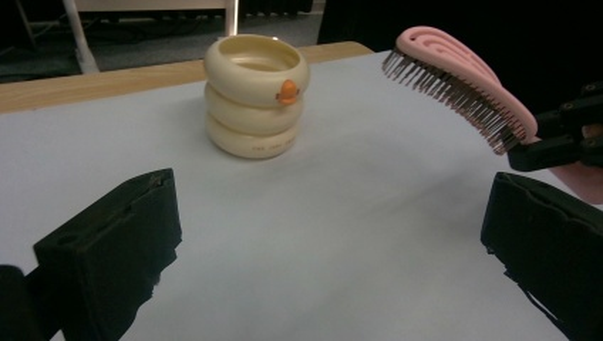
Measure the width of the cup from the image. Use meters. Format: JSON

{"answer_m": 0.094}

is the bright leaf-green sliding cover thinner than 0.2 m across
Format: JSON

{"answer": null}

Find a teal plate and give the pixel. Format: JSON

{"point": null}

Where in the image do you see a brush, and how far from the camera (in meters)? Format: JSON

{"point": [455, 85], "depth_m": 0.196}

